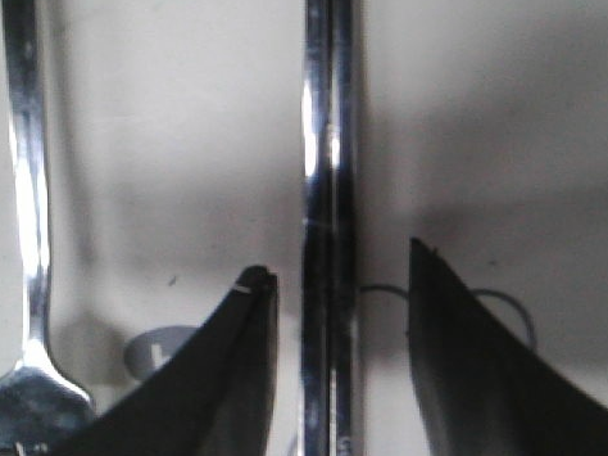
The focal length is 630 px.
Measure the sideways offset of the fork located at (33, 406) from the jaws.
That's 6.3 cm left.
